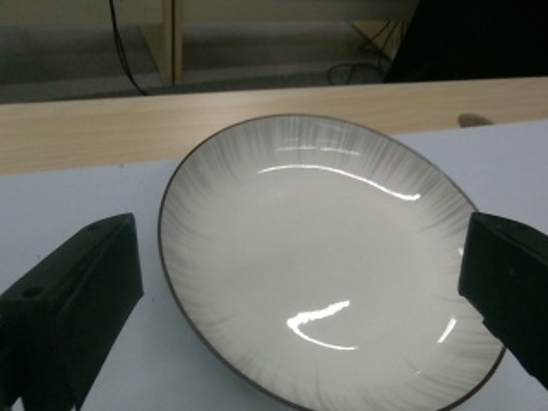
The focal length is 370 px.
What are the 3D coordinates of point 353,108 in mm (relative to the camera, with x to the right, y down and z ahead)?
(77, -94, 361)

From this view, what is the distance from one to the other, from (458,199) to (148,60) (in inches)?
60.41

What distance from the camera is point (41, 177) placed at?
0.210 metres

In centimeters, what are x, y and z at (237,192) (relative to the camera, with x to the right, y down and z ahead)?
(-2.2, -0.8, 22.3)

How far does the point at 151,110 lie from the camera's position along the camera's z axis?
0.304 meters

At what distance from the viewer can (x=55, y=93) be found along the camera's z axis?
4.112 feet

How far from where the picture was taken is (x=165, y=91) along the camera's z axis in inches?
54.50

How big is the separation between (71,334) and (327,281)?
0.157 m

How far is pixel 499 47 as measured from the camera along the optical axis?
119.9 cm

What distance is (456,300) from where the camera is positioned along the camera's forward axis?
0.206 meters

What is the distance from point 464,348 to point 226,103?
10.10 inches

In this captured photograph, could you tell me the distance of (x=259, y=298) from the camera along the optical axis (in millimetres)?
187

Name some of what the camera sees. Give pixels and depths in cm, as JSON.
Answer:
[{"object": "plate", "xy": [319, 257], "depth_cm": 21.1}]

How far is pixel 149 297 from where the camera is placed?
17.8cm

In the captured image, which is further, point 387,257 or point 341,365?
point 387,257

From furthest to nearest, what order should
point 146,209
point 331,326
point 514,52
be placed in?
point 514,52 > point 146,209 > point 331,326

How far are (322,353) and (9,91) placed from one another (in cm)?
146.2

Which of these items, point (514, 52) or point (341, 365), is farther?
point (514, 52)
